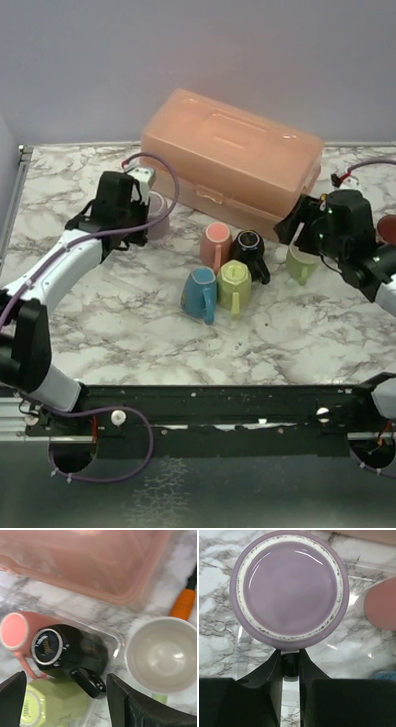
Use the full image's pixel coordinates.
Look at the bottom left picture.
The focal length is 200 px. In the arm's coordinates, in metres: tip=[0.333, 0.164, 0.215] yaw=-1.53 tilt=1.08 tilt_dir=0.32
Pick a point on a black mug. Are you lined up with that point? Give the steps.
Black mug: at (71, 653)
Spot straight below the gripper: (126, 679)
Gap right in the image ~ -0.041 m
Gap up in the image ~ 0.033 m
Image right, in the arm's axes = (cos(yaw), sin(yaw)) = (cos(-1.53), sin(-1.53)) = (0.041, -0.999)
Image up, in the arm's axes = (-sin(yaw), cos(yaw)) = (0.999, 0.041)
Move = gap right * image right + gap up * image up = -0.041 * (0.041, -0.999) + 0.033 * (0.999, 0.041) = (0.031, 0.042) m
New position = tip + move = (0.333, 0.164) + (0.031, 0.042) = (0.364, 0.206) m
Distance to move = sqrt(0.031**2 + 0.042**2) = 0.052 m
Lined up (within 0.02 m)? 0.052 >= 0.02, so no
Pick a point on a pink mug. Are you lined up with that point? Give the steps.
Pink mug: at (22, 632)
Spot straight below the gripper: (126, 679)
Gap right in the image ~ -0.119 m
Gap up in the image ~ 0.069 m
Image right, in the arm's axes = (cos(yaw), sin(yaw)) = (cos(-1.53), sin(-1.53)) = (0.041, -0.999)
Image up, in the arm's axes = (-sin(yaw), cos(yaw)) = (0.999, 0.041)
Move = gap right * image right + gap up * image up = -0.119 * (0.041, -0.999) + 0.069 * (0.999, 0.041) = (0.064, 0.122) m
New position = tip + move = (0.333, 0.164) + (0.064, 0.122) = (0.397, 0.286) m
Distance to move = sqrt(0.064**2 + 0.122**2) = 0.138 m
Lined up (within 0.02 m)? 0.138 >= 0.02, so no
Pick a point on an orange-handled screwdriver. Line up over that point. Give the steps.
Orange-handled screwdriver: at (184, 604)
Spot straight below the gripper: (126, 679)
Gap right in the image ~ 0.090 m
Gap up in the image ~ 0.099 m
Image right, in the arm's axes = (cos(yaw), sin(yaw)) = (cos(-1.53), sin(-1.53)) = (0.041, -0.999)
Image up, in the arm's axes = (-sin(yaw), cos(yaw)) = (0.999, 0.041)
Move = gap right * image right + gap up * image up = 0.090 * (0.041, -0.999) + 0.099 * (0.999, 0.041) = (0.103, -0.086) m
New position = tip + move = (0.333, 0.164) + (0.103, -0.086) = (0.436, 0.078) m
Distance to move = sqrt(0.103**2 + (-0.086)**2) = 0.134 m
Lined up before moving (within 0.02 m)? 0.134 >= 0.02, so no
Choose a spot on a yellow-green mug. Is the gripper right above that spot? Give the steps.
Yellow-green mug: at (53, 707)
Spot straight below the gripper: (126, 679)
Gap right in the image ~ -0.075 m
Gap up in the image ~ -0.035 m
Image right, in the arm's axes = (cos(yaw), sin(yaw)) = (cos(-1.53), sin(-1.53)) = (0.041, -0.999)
Image up, in the arm's axes = (-sin(yaw), cos(yaw)) = (0.999, 0.041)
Move = gap right * image right + gap up * image up = -0.075 * (0.041, -0.999) + (-0.035) * (0.999, 0.041) = (-0.038, 0.073) m
New position = tip + move = (0.333, 0.164) + (-0.038, 0.073) = (0.295, 0.237) m
Distance to move = sqrt((-0.038)**2 + 0.073**2) = 0.082 m
Lined up (within 0.02 m)? 0.082 >= 0.02, so no
